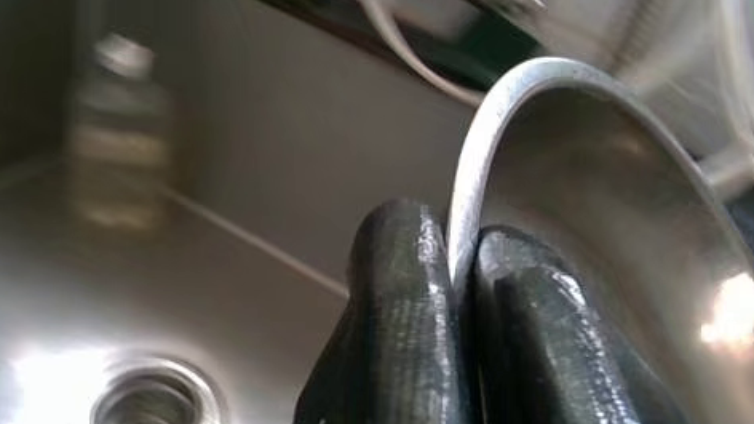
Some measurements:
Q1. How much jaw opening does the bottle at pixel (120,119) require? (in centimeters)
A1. Close to 7.9 cm.

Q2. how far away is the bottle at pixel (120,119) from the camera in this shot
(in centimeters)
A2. 51.7 cm from the camera.

